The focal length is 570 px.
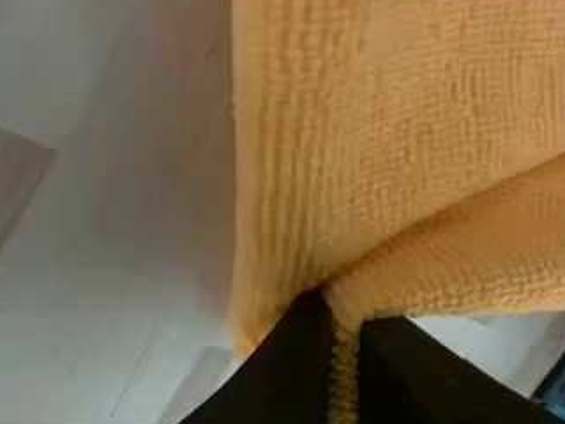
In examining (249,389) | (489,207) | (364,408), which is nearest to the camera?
(249,389)

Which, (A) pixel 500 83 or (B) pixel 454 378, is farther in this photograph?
(A) pixel 500 83

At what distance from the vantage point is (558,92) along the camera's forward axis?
0.381 ft

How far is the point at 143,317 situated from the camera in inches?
3.99

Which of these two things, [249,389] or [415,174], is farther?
[415,174]

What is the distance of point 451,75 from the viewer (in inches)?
3.97

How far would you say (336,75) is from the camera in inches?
3.43

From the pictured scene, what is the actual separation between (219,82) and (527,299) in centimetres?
7.3

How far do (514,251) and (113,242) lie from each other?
7.6 cm

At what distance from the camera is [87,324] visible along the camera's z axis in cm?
9.6

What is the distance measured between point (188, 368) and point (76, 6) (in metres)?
0.068

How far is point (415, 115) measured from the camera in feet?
0.327

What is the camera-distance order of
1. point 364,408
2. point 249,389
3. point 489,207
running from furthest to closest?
point 489,207, point 364,408, point 249,389

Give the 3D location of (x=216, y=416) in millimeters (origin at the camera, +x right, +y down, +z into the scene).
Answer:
(-7, 22, 61)

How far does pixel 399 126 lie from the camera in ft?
0.323

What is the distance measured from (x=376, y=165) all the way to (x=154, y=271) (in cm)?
4.2

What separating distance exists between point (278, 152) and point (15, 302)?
4.8 cm

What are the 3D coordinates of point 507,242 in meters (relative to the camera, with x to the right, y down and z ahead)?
(0.045, 0.006, 0.114)

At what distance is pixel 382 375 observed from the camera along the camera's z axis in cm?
7.7

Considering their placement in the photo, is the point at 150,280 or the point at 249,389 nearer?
the point at 249,389

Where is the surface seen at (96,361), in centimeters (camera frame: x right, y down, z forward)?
(-3.3, 2.6, 10.1)

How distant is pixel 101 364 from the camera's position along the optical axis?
0.101 m

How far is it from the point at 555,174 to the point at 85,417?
0.110 m
